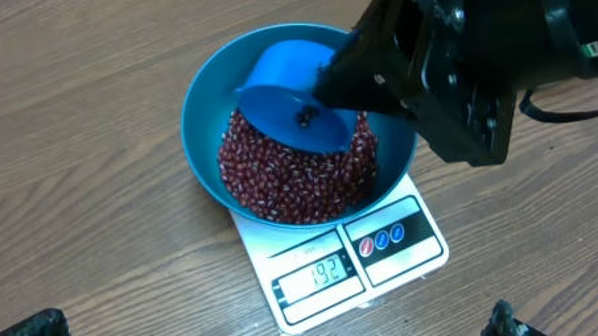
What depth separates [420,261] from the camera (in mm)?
349

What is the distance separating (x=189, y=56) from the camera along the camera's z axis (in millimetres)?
455

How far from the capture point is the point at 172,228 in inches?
14.64

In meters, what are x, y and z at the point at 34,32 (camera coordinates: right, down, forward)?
(-0.293, -0.151, 0.466)

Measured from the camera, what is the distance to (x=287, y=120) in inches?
12.24

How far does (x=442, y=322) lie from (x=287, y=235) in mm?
143

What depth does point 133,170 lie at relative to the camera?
0.396 m

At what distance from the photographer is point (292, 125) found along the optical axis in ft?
1.029

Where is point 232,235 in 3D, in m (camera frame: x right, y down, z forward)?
(-0.058, 0.059, 0.371)

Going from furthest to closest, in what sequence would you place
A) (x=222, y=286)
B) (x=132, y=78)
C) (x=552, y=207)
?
(x=132, y=78)
(x=552, y=207)
(x=222, y=286)

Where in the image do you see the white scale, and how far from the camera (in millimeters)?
[306, 290], 336 millimeters

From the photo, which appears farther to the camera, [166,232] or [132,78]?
[132,78]

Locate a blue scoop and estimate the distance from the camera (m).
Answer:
[287, 90], 0.275 m

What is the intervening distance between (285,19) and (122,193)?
0.256 metres

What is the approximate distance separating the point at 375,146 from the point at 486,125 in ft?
0.560

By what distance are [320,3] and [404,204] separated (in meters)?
0.259

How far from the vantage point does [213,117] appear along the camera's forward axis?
0.344 meters

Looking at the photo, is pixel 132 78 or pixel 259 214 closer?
pixel 259 214

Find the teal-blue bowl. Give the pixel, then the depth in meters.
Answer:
[203, 116], 0.331 meters

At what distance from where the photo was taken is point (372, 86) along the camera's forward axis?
0.229 metres
